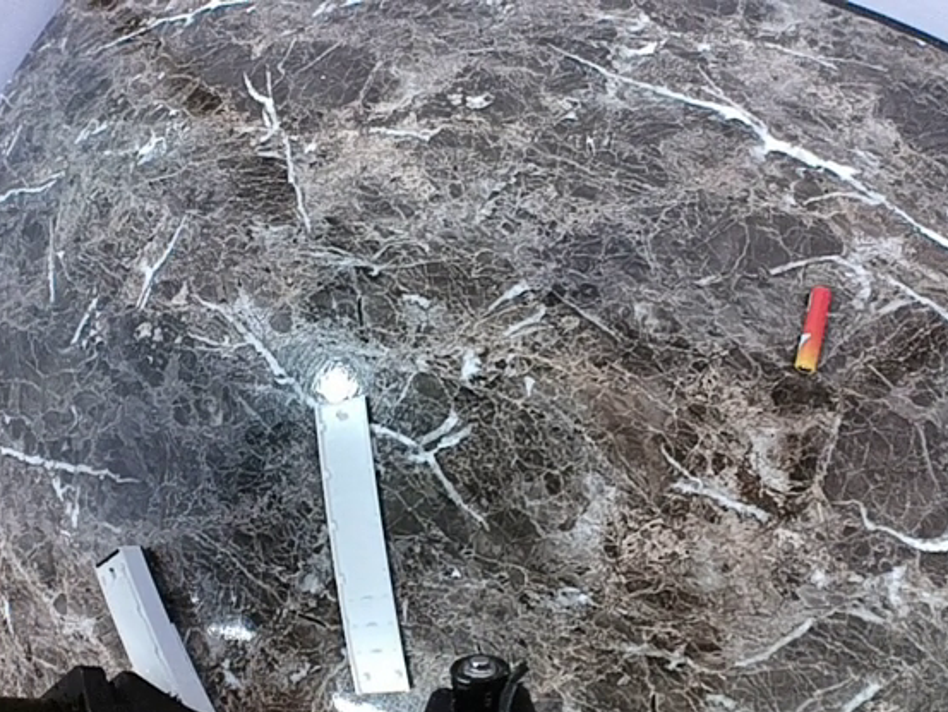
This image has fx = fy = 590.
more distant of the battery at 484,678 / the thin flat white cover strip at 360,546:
The thin flat white cover strip.
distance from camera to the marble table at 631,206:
28cm.
